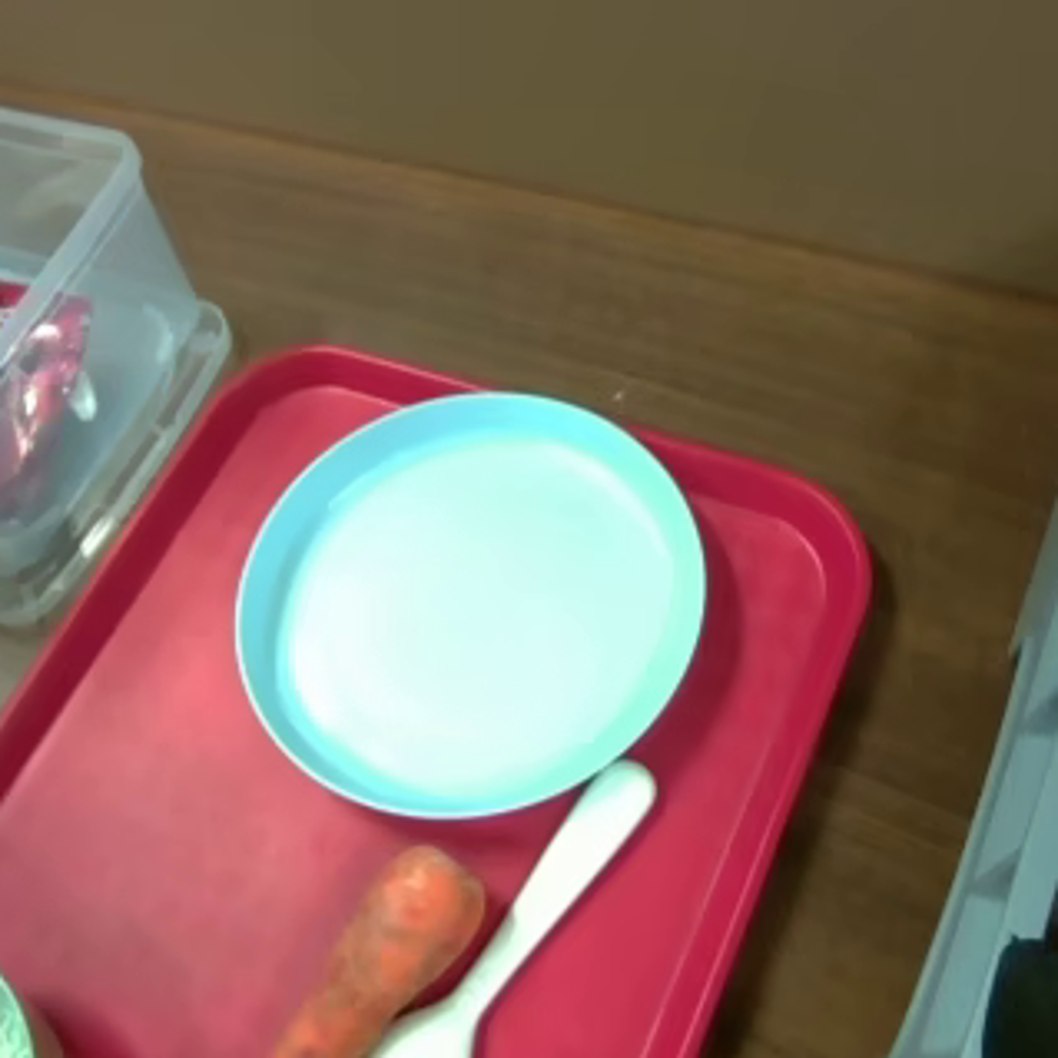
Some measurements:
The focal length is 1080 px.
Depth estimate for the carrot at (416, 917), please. Approximately 343mm.
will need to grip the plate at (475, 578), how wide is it Approximately 182mm.
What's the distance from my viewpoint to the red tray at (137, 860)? Approximately 412mm.
